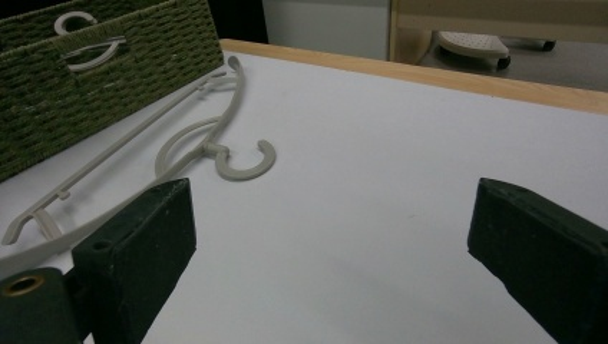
Do you think point 439,268 or point 518,15 is closer to the camera? Tell me briefly.
Point 439,268 is closer to the camera.
How far from the camera would you say point 354,222 is? No need to be exact. Tell me briefly.
I'd say 10 inches.
Is it point 590,184 or point 108,192 that's farther from the camera? Tell me briefly.
Point 108,192, I'd say.
What depth would a depth sensor at the camera report for point 324,211? No need to be exact. Tell me briefly.
Its depth is about 11 inches.
What's the depth to point 141,85? No need to be exact. Tell me briefly.
Depth: 18 inches.
From point 354,222, how far is point 439,268? No need to be exact. Tell me briefly.
roughly 3 inches
